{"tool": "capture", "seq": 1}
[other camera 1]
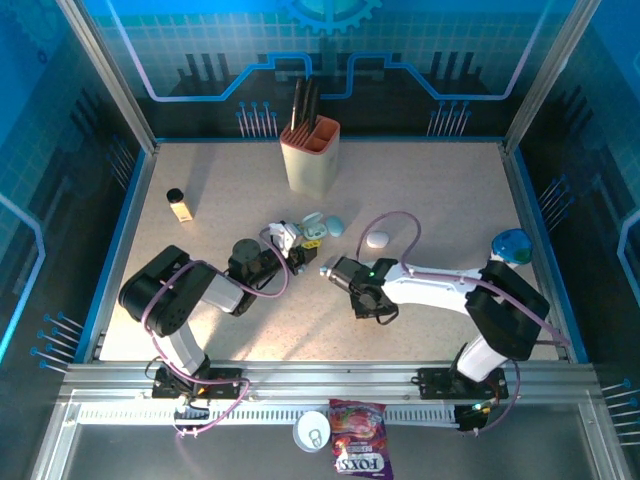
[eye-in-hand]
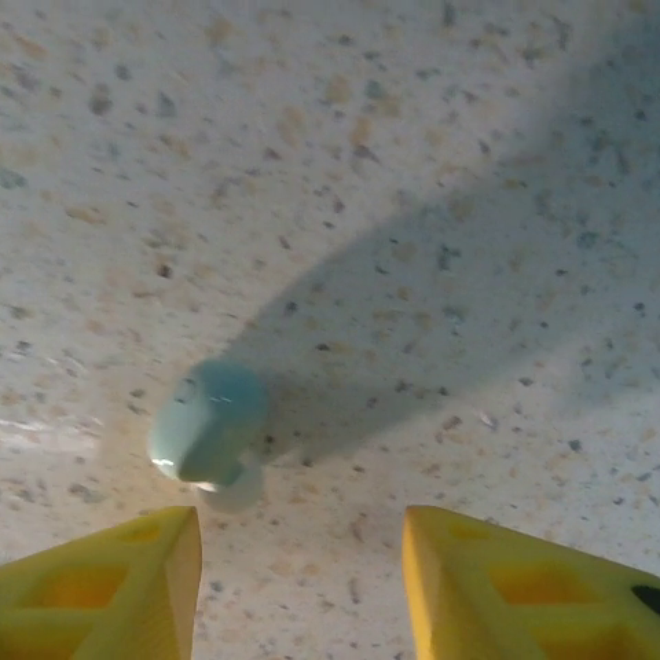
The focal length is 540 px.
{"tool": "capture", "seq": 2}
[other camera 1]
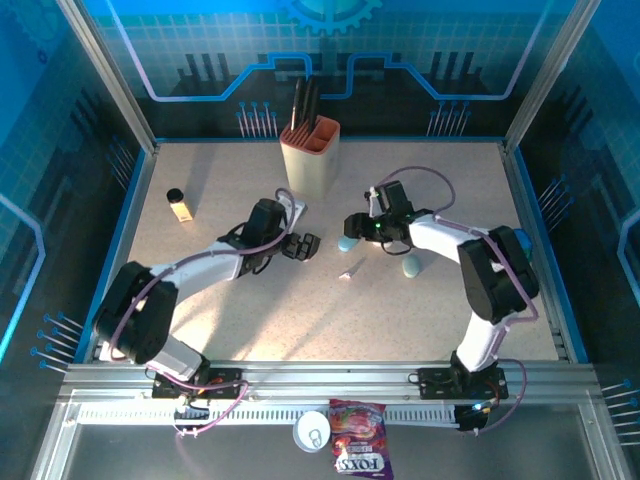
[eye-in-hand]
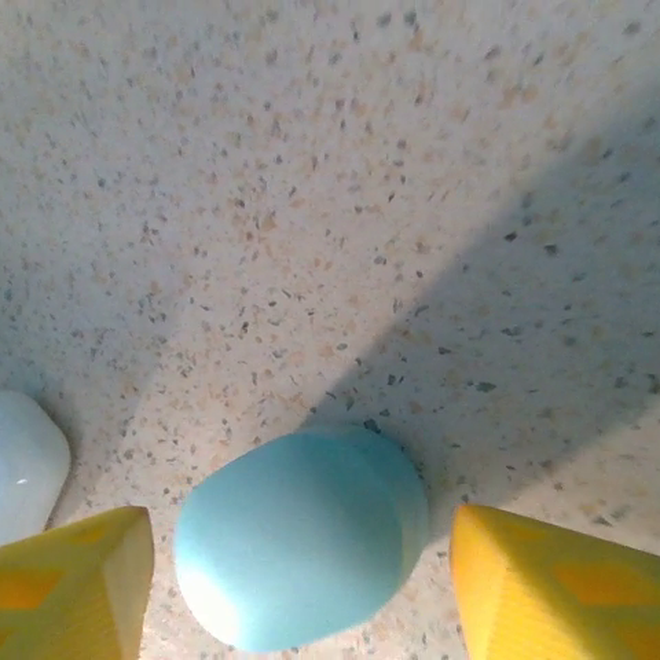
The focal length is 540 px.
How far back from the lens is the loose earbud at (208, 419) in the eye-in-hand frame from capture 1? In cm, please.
8.2 centimeters.
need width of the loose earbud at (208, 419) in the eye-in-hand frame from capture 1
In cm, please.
1.6 centimeters.
